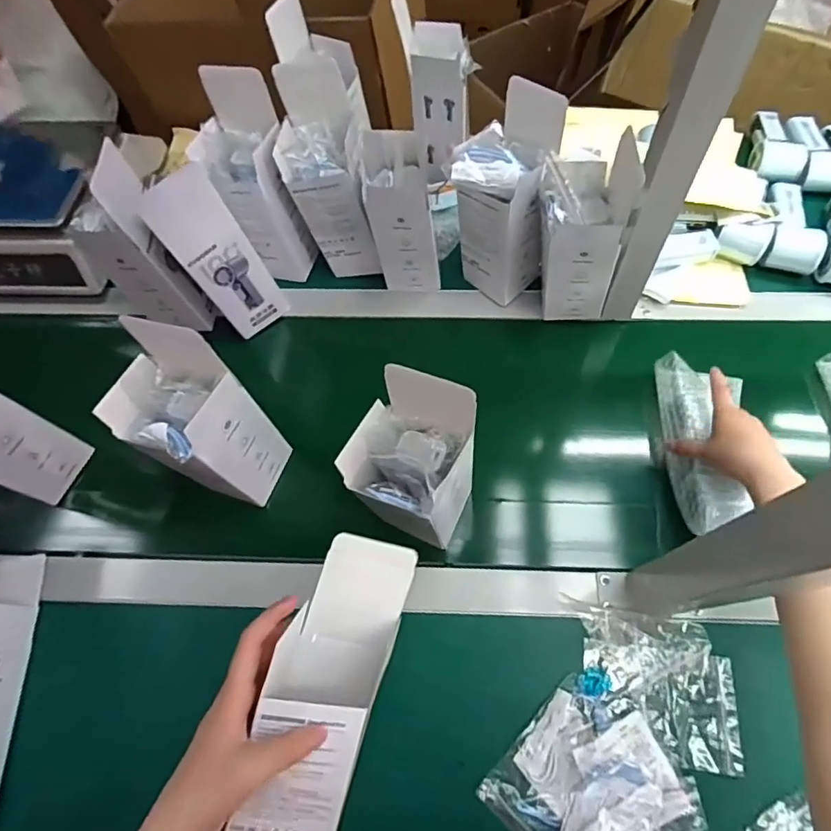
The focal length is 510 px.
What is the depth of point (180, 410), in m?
0.44
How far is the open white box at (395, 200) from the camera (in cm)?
61.5
